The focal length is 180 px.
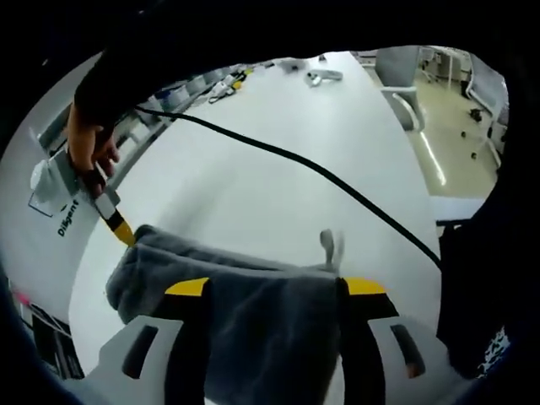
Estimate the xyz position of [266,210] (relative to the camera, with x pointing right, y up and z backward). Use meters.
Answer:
(-0.008, -0.011, -0.231)

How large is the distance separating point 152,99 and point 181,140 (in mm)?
1951

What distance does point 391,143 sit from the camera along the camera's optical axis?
0.223 meters

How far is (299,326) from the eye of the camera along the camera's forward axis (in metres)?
0.119

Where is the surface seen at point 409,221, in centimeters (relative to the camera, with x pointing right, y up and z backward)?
(14.6, -2.1, -14.9)

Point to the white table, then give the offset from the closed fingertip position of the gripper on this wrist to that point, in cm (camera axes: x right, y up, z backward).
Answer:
[278, 169], offset (1.2, 10.1, -14.8)

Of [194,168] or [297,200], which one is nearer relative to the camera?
[297,200]

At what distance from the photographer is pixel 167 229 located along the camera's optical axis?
0.948ft

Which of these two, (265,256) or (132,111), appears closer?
(265,256)

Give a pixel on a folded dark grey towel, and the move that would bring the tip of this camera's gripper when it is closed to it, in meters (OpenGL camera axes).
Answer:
(253, 312), offset (-0.014, -0.047, -0.012)

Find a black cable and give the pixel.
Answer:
(321, 173)

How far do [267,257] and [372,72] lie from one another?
125.7 centimetres

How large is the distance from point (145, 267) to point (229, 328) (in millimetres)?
168

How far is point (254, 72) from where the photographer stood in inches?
41.75

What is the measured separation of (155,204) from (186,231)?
18.4 cm

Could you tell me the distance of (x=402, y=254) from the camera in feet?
0.439

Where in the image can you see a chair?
(405, 76)

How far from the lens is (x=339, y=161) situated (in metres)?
0.238

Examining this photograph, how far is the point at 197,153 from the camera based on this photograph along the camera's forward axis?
442 millimetres

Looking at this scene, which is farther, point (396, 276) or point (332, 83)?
point (332, 83)

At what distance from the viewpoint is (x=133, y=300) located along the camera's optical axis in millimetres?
173
